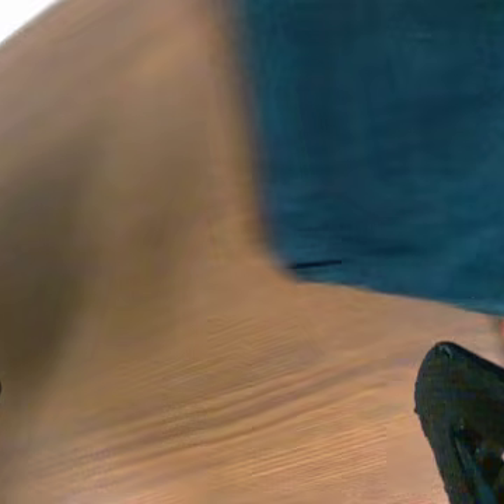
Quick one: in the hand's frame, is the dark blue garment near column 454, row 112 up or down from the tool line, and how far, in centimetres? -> 3.4 up
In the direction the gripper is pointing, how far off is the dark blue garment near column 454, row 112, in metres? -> 0.213
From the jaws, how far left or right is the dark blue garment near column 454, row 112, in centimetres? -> 15.1 right
